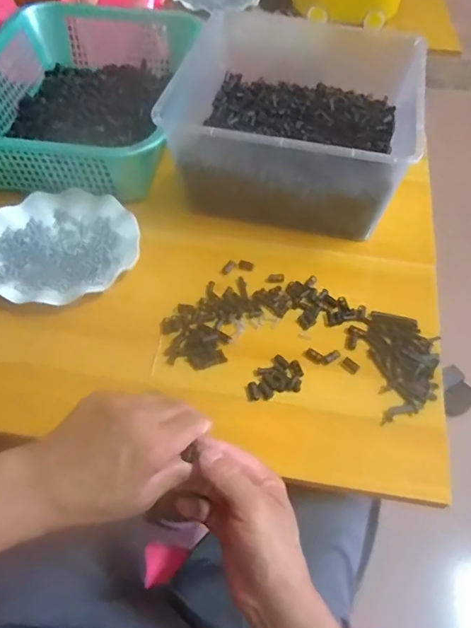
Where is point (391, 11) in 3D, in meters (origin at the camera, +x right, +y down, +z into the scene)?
(0.306, -0.593, 1.000)

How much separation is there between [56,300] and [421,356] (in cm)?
40.2

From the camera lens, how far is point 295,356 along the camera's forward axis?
0.541 meters

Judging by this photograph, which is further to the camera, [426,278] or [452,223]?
[452,223]

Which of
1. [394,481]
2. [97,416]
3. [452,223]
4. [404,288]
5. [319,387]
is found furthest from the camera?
[452,223]

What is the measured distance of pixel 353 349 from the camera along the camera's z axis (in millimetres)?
549

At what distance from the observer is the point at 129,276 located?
1.963 ft

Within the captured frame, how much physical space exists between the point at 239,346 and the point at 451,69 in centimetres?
195.4

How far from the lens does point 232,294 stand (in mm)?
592

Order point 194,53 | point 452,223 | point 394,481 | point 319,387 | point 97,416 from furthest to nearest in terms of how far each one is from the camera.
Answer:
1. point 452,223
2. point 194,53
3. point 319,387
4. point 394,481
5. point 97,416

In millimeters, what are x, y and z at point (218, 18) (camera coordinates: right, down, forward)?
(-23, -409, 721)

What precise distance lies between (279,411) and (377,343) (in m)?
0.139

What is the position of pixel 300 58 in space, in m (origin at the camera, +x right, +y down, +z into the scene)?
(0.132, -0.514, 1.034)

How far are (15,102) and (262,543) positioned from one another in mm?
726

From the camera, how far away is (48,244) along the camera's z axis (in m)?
0.632

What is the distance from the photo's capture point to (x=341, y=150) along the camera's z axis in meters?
0.538

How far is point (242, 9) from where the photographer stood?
3.345ft

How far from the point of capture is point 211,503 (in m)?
0.422

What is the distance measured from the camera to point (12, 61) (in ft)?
2.625

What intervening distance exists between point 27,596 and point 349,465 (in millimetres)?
316

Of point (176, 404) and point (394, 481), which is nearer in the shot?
point (176, 404)

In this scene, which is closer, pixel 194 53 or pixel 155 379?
pixel 155 379

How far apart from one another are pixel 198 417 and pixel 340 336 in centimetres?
23.1
